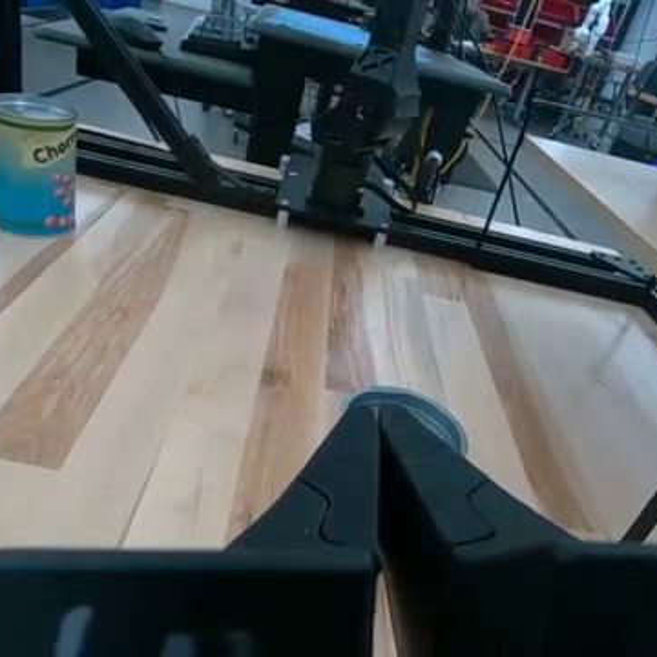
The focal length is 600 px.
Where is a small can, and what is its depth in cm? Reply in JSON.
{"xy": [31, 125], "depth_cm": 44.4}
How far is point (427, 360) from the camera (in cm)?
46.2
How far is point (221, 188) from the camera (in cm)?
63.4
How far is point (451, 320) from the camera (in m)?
0.531
